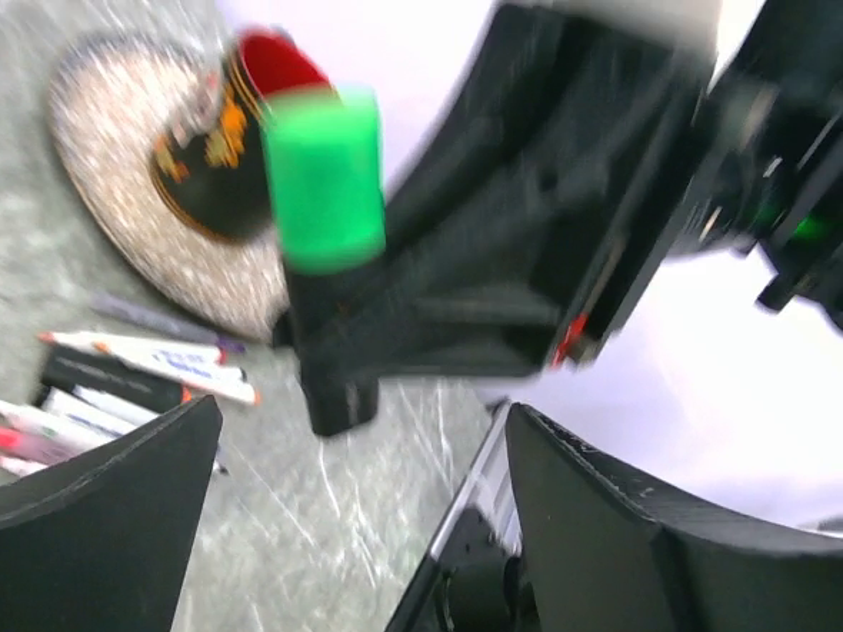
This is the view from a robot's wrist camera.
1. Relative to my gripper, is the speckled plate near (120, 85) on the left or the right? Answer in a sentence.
With the gripper as reference, the speckled plate sits to the left.
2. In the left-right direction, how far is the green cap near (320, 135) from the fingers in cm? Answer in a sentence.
The side-to-side move that centers the gripper on the green cap near (320, 135) is 0.8 centimetres left.
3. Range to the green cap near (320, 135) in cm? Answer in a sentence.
From the lens, the green cap near (320, 135) is about 11.6 centimetres away.
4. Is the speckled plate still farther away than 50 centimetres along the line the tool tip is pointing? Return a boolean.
false
